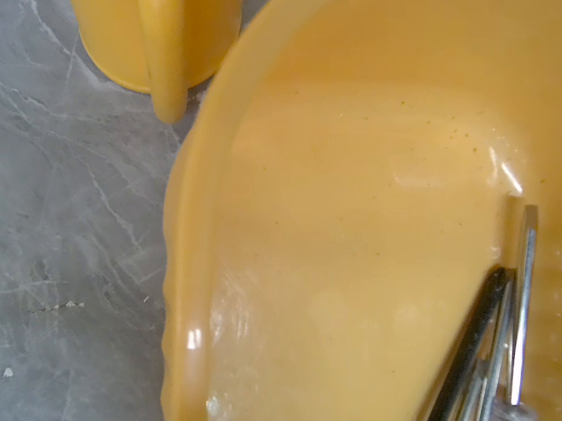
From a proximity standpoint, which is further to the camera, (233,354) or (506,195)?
(506,195)

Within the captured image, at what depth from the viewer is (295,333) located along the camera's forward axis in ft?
0.512

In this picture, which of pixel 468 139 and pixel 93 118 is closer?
pixel 468 139

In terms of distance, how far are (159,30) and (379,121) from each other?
0.088 metres

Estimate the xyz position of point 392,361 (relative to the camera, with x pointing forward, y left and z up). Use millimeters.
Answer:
(172, -41, -56)

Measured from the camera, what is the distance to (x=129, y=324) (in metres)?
0.182

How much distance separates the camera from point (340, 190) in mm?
165

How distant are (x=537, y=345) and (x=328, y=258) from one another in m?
0.088

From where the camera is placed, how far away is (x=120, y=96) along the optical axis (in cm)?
21.2

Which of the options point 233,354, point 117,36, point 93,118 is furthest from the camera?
point 93,118

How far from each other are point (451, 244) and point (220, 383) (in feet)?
0.342

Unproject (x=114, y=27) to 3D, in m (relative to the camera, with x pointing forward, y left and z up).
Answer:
(0.172, 0.074, 0.076)

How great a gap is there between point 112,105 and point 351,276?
146mm

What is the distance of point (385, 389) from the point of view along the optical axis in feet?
0.557

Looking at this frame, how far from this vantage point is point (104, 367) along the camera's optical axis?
17.4cm

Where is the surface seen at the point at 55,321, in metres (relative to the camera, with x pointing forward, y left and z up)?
(0.173, 0.107, -0.050)

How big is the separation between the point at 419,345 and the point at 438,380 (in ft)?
0.049

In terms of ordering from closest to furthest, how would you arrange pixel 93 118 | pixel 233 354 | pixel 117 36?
pixel 233 354 → pixel 117 36 → pixel 93 118

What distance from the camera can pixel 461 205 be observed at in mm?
184

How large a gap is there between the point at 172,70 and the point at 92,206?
0.287 feet

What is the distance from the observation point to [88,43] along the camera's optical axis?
0.660ft

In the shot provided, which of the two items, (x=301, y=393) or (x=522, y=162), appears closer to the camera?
(x=301, y=393)

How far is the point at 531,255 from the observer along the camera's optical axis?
0.608ft
